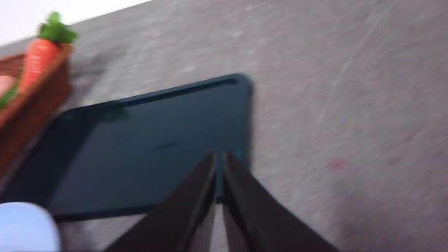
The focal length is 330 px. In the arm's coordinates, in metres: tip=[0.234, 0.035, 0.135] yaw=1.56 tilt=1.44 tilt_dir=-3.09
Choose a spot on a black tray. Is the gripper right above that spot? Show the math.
Black tray: pixel (152, 149)
Going straight down, the gripper lands: below the picture
Gap right in the picture ≈ -0.112 m
Gap up in the picture ≈ 0.158 m
Picture right, in the arm's axes = (cos(yaw), sin(yaw)) = (cos(1.56), sin(1.56)) = (0.011, 1.000)
Picture up, in the arm's axes = (-sin(yaw), cos(yaw)) = (-1.000, 0.011)
Move = gap right × picture right + gap up × picture up = -0.112 × (0.011, 1.000) + 0.158 × (-1.000, 0.011) = (-0.159, -0.110) m
New position = tip + move = (0.234, 0.035) + (-0.159, -0.110) = (0.075, -0.075) m
Length of the move = √((-0.159)² + (-0.110)²) = 0.193 m
Lined up (within 0.02 m)? 0.193 ≥ 0.02, so no
